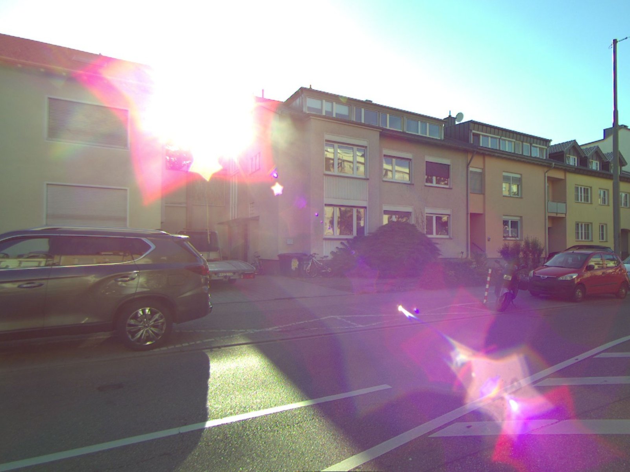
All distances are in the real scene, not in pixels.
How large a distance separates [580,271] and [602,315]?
11.2 feet

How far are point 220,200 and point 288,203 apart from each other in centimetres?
1148

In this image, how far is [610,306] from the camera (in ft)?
32.5

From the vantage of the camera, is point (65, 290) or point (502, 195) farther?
point (502, 195)

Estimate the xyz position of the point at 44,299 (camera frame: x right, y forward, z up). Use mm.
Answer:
(-3646, 5523, -826)

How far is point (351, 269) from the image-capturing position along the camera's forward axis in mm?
18403

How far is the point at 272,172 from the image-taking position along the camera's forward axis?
65.2ft

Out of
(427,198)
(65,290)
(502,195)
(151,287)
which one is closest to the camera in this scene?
(65,290)

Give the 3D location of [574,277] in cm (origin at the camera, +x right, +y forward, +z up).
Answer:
(786, 1120, -122)

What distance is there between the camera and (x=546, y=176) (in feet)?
99.6

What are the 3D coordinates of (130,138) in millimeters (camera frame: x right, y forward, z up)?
(-7523, 16556, 3859)

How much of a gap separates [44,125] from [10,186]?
249 cm

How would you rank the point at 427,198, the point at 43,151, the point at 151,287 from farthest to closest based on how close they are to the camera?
the point at 427,198, the point at 43,151, the point at 151,287

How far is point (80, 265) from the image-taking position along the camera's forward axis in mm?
5712

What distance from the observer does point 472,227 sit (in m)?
26.6

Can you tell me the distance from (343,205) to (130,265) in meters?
14.7

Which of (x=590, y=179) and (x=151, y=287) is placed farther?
(x=590, y=179)

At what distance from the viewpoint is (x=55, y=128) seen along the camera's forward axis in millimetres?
15555

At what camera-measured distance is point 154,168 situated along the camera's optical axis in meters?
16.9

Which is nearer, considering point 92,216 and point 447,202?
point 92,216

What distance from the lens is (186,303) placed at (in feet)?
21.2

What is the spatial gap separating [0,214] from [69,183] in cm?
232

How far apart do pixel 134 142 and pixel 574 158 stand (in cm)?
3390
